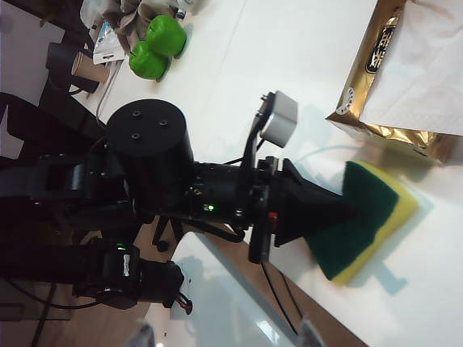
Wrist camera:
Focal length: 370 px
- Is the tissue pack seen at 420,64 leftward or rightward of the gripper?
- right
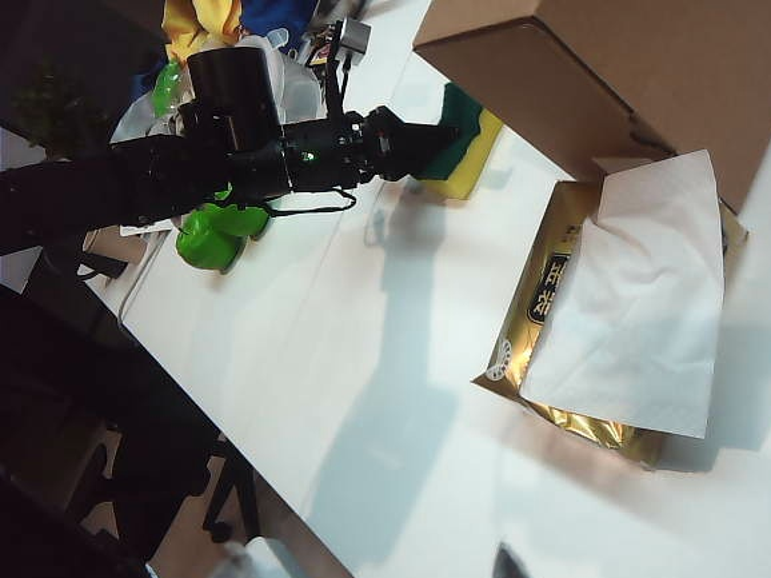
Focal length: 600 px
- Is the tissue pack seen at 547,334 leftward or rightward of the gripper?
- right
